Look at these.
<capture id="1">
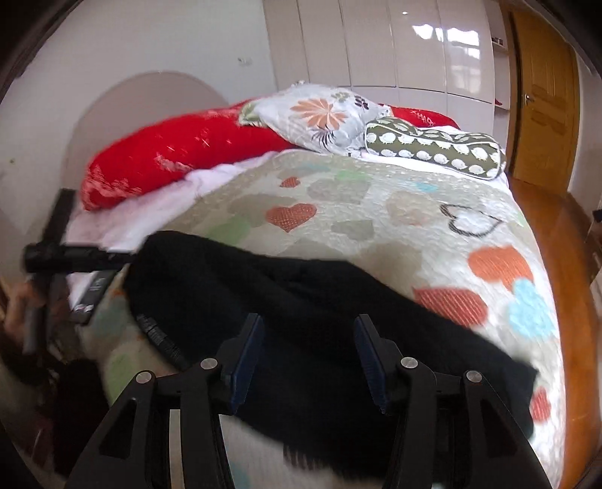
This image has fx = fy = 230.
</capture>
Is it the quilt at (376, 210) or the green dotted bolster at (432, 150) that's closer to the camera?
quilt

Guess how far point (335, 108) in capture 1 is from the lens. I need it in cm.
65.8

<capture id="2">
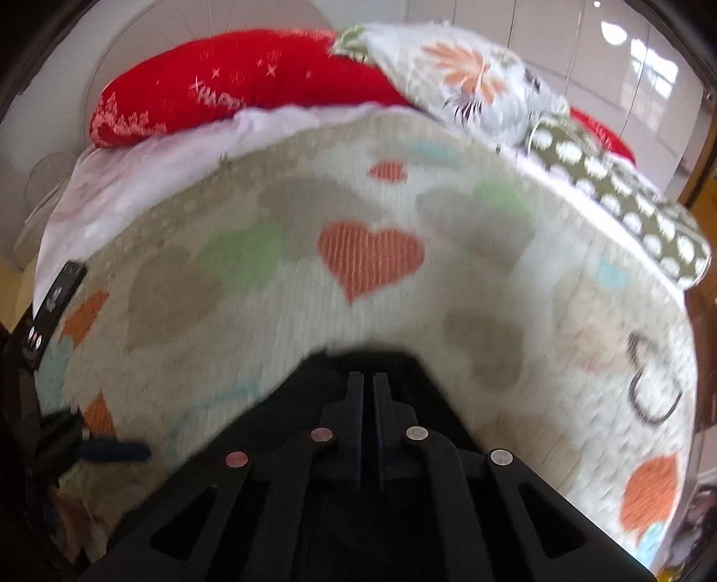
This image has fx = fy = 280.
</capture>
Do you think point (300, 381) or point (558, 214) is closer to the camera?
point (300, 381)

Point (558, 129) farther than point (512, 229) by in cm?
3.8

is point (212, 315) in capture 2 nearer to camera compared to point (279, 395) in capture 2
no

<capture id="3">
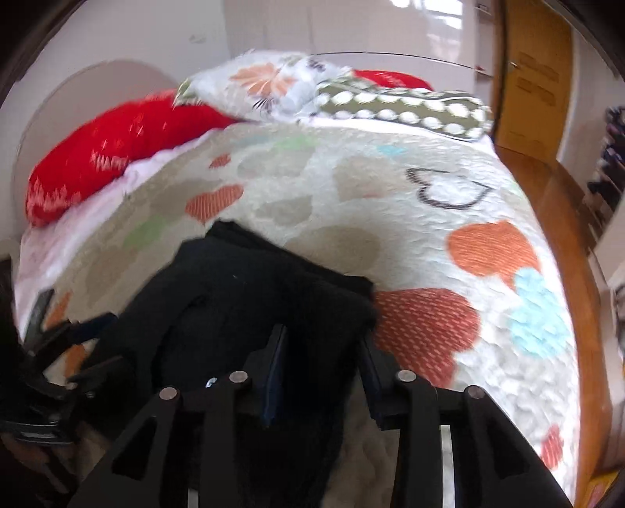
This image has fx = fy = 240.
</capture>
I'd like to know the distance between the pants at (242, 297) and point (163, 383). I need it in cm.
7.6

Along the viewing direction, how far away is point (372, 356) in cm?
9.2

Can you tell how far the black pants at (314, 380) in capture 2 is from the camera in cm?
15.8

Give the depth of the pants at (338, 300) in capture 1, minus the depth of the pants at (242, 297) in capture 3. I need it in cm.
9.3

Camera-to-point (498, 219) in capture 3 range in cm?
21.7

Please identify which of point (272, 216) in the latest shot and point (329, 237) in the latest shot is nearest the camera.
point (329, 237) in the latest shot

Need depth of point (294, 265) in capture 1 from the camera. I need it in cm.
27.1

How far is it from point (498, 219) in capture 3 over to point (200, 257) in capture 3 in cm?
30.5

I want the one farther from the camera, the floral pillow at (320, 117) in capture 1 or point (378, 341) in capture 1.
floral pillow at (320, 117) in capture 1

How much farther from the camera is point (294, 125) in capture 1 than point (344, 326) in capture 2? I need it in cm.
43.2

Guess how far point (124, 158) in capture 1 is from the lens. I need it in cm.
58.9

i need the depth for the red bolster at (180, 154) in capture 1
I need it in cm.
64.7

